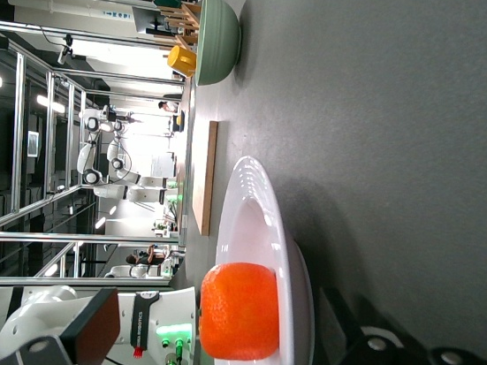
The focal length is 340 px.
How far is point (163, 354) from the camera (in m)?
0.745
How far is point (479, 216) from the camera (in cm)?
10.0
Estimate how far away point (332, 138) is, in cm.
19.4
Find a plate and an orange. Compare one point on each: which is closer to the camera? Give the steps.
Plate: pixel (252, 237), depth: about 29.0 cm
Orange: pixel (238, 295), depth: about 20.7 cm
Comparison: 20.7 < 29.0
Closer to the camera: orange
